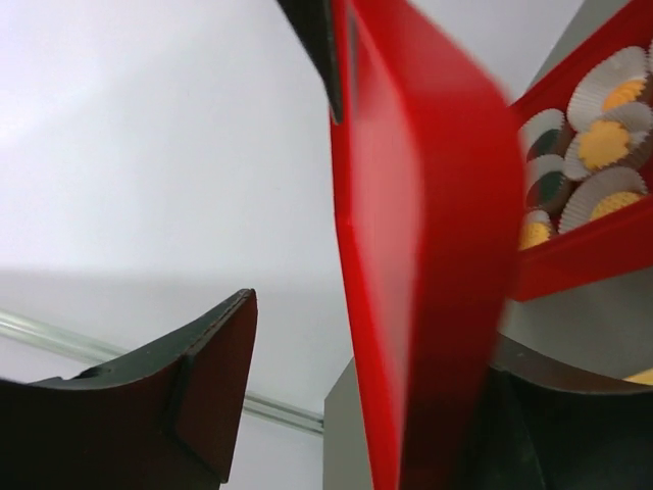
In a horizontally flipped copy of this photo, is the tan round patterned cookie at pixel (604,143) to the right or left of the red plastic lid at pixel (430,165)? left
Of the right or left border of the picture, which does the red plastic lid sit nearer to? right
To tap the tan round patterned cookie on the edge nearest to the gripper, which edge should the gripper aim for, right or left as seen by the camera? left
